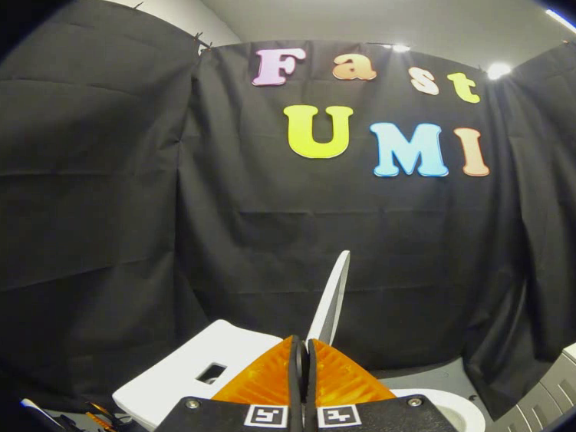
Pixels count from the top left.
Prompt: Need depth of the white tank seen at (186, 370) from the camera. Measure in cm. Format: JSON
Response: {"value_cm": 32.5}

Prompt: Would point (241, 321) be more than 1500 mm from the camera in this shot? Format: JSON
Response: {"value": false}

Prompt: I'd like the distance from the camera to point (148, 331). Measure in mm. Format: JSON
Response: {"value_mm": 782}

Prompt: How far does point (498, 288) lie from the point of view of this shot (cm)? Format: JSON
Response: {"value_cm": 90.4}

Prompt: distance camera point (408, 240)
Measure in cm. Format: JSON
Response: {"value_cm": 102.7}

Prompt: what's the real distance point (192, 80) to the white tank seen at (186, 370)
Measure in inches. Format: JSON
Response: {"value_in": 56.9}

